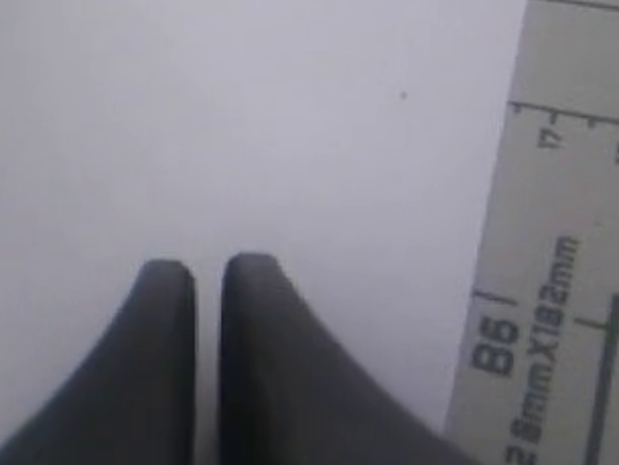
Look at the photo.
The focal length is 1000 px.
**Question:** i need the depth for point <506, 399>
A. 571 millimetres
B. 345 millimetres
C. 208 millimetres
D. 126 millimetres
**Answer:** D

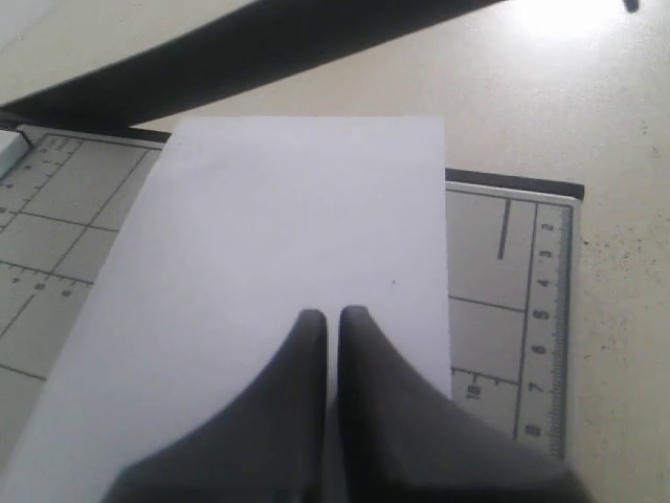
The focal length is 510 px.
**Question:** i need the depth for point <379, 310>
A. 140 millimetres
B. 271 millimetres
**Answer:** A

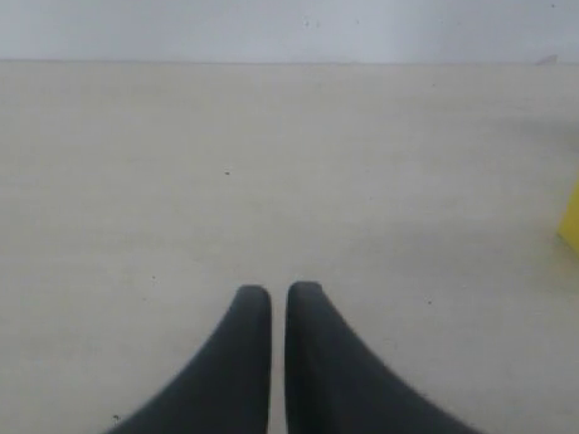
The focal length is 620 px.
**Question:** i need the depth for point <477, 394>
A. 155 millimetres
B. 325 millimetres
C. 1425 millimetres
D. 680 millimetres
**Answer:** B

